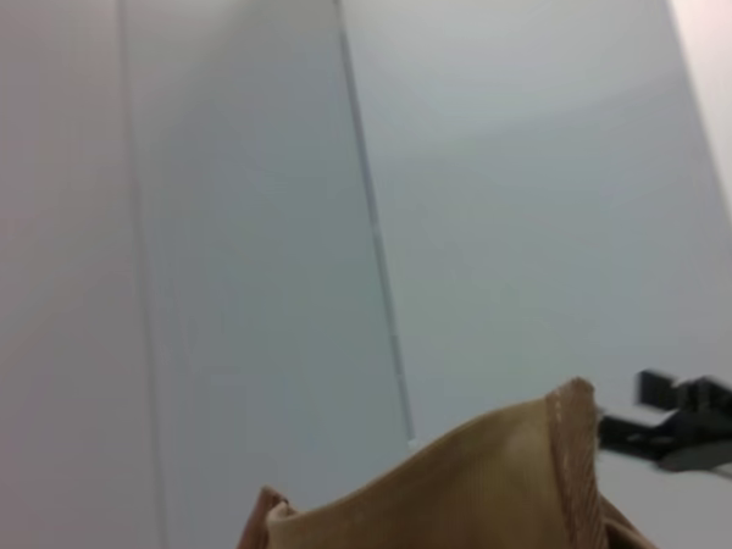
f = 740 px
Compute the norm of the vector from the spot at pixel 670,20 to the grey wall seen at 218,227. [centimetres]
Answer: Best guess: 58.1cm.
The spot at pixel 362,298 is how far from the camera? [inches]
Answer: 36.9in, roughly.
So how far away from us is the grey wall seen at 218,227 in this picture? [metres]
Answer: Its depth is about 0.719m.
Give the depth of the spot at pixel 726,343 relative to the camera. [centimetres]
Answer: Maybe 81.8cm.
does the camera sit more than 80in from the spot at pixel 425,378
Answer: Nope
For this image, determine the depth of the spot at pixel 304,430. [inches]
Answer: It's roughly 29.8in from the lens.
